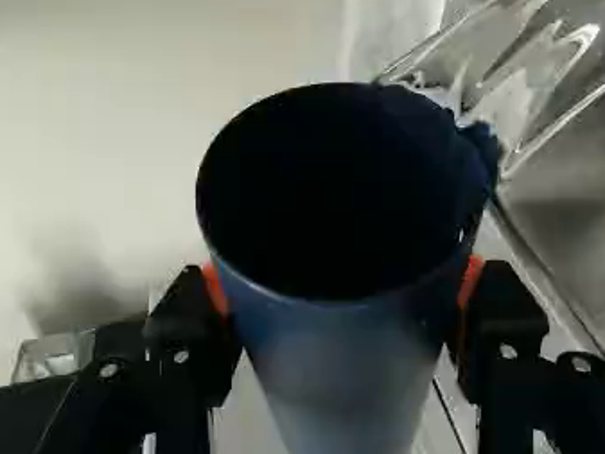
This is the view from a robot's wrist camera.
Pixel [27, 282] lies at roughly 616 millimetres from the camera.
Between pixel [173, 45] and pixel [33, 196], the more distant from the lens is pixel [33, 196].
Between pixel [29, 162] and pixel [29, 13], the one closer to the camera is pixel [29, 13].
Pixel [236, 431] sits 446 millimetres from the camera.
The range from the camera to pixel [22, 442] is 474 millimetres.
